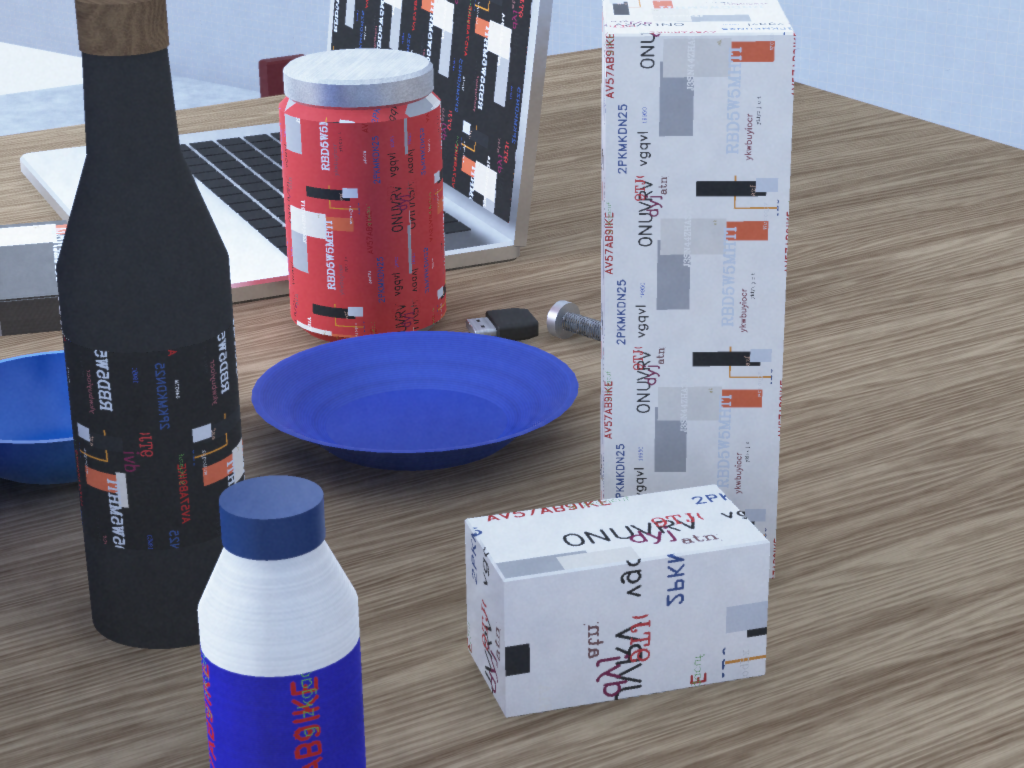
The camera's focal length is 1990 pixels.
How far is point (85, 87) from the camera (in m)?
0.667
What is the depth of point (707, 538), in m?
0.679
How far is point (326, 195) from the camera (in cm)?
97.7
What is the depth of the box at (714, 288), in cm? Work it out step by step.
Physical span ≈ 6.7 cm
Endpoints: (601, 288), (785, 289)
Span in the image = √((785 - 601)² + (289 - 288)²) = 184 px
Depth = focal length · physical span / span in the image = 1990 · 6.7 / 184 = 72.5 cm
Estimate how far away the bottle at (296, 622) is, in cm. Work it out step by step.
Physical span ≈ 4.6 cm
Endpoints: (199, 627), (358, 619)
Span in the image = √((358 - 199)² + (627 - 619)²) = 159 px
Depth = focal length · physical span / span in the image = 1990 · 4.6 / 159 = 57.6 cm
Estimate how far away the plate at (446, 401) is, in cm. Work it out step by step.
Physical span ≈ 14.3 cm
Endpoints: (252, 401), (573, 401)
Span in the image = 573 - 252 = 321 px
Depth = focal length · physical span / span in the image = 1990 · 14.3 / 321 = 88.7 cm
